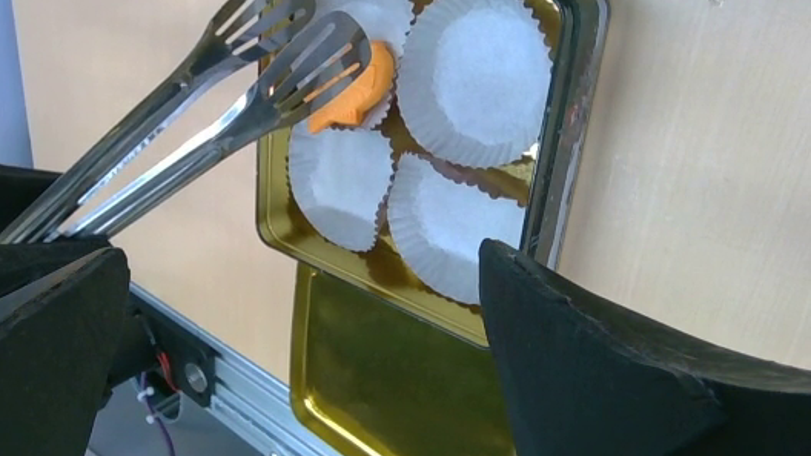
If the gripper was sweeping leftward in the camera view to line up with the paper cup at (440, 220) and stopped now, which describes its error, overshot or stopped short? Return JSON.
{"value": "overshot"}

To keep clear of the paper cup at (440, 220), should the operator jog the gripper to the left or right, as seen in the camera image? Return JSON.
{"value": "left"}

